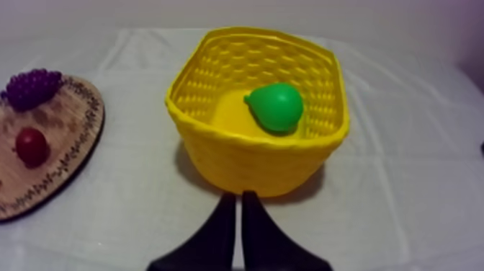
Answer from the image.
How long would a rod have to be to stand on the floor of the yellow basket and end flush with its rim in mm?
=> approximately 99 millimeters
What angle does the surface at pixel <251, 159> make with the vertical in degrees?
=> approximately 5 degrees
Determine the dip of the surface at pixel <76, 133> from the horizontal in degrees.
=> approximately 9 degrees
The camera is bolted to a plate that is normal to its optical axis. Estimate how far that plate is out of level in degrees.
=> approximately 44 degrees
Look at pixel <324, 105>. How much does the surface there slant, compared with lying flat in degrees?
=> approximately 78 degrees
